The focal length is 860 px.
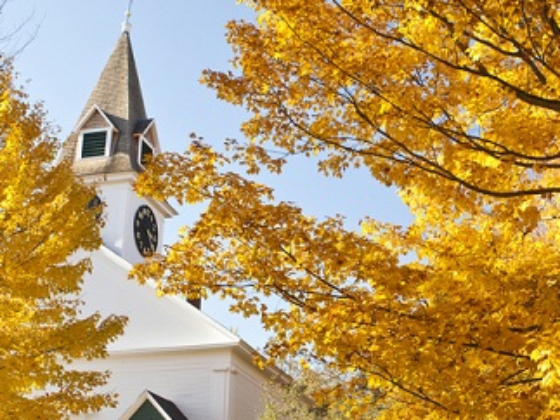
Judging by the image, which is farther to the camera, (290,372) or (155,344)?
(290,372)

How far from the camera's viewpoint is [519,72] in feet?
21.7

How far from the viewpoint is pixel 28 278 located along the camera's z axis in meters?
11.7

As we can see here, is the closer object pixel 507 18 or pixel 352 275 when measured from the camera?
pixel 507 18

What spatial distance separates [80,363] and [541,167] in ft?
77.2

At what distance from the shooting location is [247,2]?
715 centimetres

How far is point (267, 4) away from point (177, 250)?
2.06m

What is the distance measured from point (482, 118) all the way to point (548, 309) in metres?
2.03

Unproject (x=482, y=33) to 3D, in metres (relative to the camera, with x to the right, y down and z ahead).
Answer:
(1.42, -1.23, 5.94)

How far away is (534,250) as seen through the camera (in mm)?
7616

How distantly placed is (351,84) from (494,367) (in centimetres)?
243

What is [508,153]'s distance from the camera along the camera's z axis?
6217 millimetres

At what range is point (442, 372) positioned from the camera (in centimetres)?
613

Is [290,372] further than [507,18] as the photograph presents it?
Yes

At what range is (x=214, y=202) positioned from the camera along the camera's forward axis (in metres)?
7.00

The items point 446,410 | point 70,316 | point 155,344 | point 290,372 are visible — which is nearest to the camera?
point 446,410

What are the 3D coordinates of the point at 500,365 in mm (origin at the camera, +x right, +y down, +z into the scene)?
(1691, 1194, 6432)

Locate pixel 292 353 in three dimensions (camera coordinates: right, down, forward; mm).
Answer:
(100, 1119, 6700)

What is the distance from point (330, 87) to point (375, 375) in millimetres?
2242

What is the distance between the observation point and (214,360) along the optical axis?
26.6 m

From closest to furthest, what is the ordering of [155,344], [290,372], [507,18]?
[507,18] → [155,344] → [290,372]

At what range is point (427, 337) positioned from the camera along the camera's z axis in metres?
6.08

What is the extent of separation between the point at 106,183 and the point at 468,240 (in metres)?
25.1
